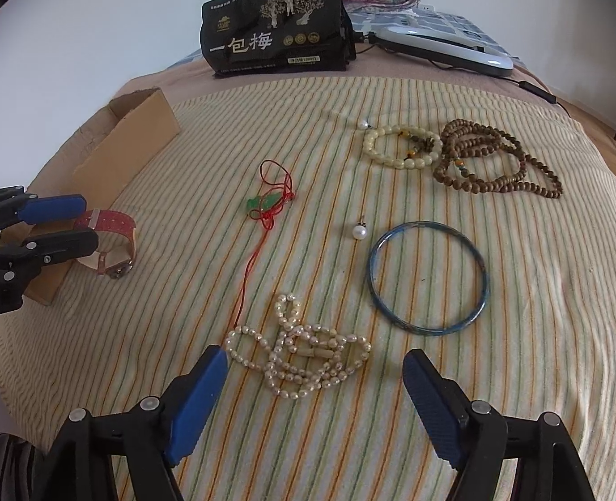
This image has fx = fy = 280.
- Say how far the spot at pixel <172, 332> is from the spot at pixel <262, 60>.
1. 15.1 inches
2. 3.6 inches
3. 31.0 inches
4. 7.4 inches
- 1.
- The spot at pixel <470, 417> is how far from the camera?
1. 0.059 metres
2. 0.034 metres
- 1.
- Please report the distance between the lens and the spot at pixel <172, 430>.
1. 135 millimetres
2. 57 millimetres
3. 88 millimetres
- 2.
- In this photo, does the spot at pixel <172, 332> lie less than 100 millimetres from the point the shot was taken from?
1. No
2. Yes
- 1.
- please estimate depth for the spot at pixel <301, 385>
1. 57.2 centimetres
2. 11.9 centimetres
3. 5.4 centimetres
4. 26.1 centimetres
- 2.
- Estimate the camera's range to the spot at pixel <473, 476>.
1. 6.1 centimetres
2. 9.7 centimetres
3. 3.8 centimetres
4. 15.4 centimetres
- 3.
